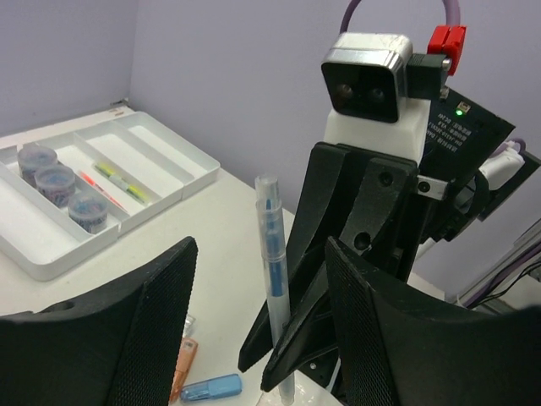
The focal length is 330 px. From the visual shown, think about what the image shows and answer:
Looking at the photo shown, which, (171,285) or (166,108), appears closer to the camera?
(171,285)

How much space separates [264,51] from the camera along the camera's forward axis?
72.2 cm

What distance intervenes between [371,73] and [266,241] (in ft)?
0.324

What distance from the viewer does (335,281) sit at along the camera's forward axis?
120 millimetres

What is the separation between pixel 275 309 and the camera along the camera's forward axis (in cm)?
14.8

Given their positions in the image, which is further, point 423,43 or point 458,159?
point 423,43

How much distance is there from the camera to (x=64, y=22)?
0.677m

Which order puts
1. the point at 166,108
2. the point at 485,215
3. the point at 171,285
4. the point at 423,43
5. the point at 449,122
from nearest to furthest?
the point at 171,285, the point at 449,122, the point at 485,215, the point at 423,43, the point at 166,108

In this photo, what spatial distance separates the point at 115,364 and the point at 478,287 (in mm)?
811

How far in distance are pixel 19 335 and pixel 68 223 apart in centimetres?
57.4

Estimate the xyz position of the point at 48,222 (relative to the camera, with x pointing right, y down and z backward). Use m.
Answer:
(-0.386, 0.028, -0.553)

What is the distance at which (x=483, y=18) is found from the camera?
0.538 metres

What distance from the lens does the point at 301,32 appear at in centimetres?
67.2

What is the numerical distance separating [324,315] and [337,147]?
0.089 meters

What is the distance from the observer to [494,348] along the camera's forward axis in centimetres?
4.3

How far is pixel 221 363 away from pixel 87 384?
1.519 ft

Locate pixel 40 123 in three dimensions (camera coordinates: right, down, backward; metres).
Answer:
(-0.545, -0.188, -0.753)

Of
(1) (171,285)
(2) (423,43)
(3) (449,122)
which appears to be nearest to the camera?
(1) (171,285)

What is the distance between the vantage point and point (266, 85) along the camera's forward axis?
755mm

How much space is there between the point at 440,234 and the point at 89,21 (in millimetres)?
829

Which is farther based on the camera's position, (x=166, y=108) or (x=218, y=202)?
(x=166, y=108)

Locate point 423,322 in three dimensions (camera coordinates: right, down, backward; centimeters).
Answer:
(2.7, 2.1, -5.9)

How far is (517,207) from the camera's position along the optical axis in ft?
2.090
